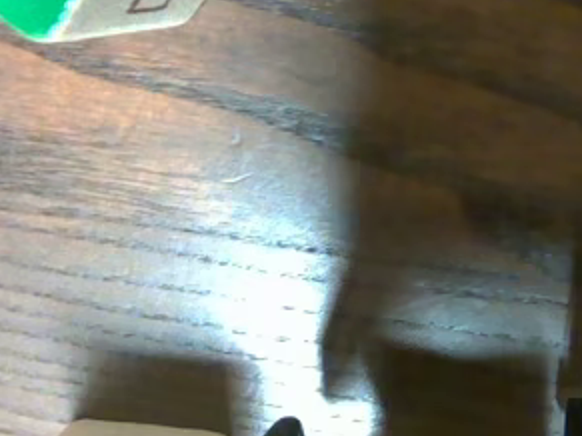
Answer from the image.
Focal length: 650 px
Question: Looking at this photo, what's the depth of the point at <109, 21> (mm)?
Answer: Somewhere near 72 mm.

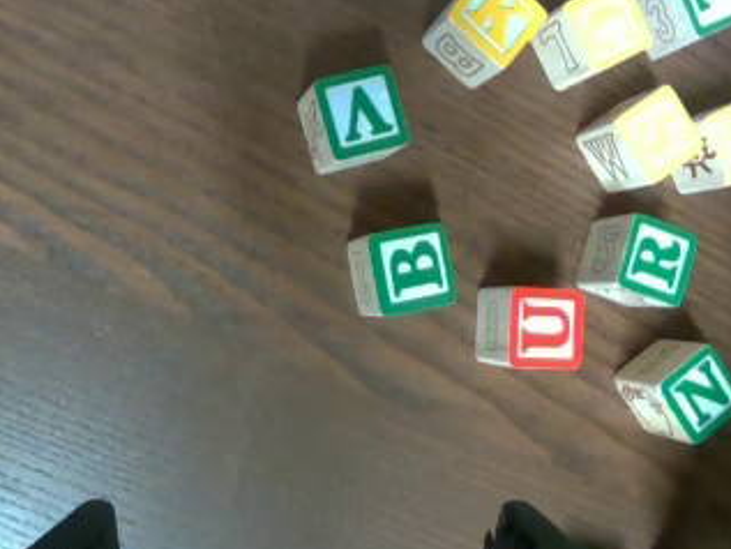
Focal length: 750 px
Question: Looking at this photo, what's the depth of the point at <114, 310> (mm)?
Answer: Somewhere near 273 mm.

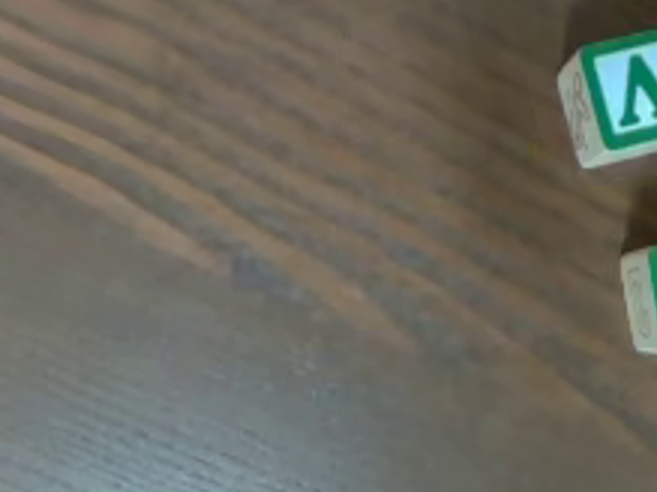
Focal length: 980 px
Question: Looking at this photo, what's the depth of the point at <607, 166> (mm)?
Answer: Somewhere near 289 mm.

